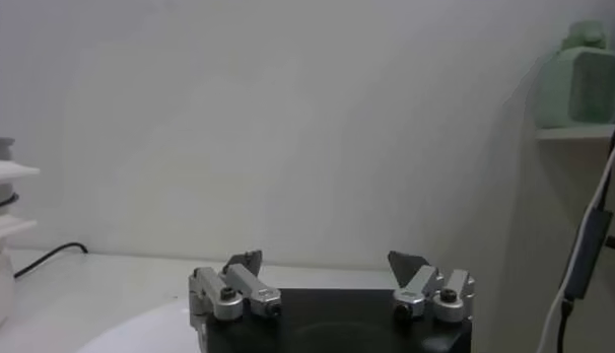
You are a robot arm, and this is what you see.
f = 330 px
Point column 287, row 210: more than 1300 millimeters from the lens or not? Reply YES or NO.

NO

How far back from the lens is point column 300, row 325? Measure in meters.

0.135 meters

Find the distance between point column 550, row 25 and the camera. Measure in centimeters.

55.4 centimeters

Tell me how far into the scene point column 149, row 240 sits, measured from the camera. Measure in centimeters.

63.6 centimeters

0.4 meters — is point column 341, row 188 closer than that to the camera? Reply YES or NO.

NO

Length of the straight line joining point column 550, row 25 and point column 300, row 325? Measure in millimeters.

668 millimeters

